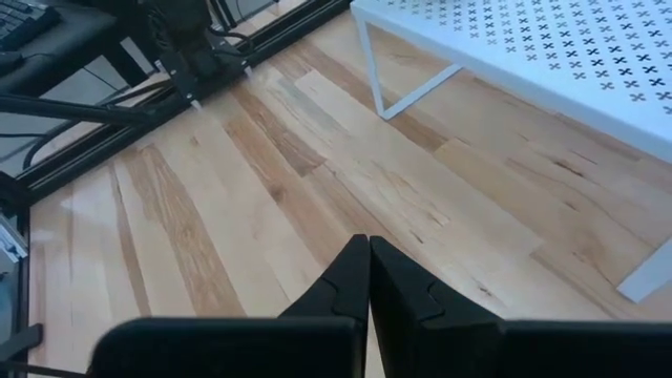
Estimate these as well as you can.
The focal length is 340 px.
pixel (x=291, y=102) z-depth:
52.5 cm
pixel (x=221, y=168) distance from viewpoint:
47.7 cm
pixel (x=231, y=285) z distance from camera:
36.2 cm
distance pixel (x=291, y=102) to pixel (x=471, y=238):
33.6 cm
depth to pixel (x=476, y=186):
35.5 cm
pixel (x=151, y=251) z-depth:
42.0 cm
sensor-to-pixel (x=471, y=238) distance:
32.3 cm
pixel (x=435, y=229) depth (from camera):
33.8 cm
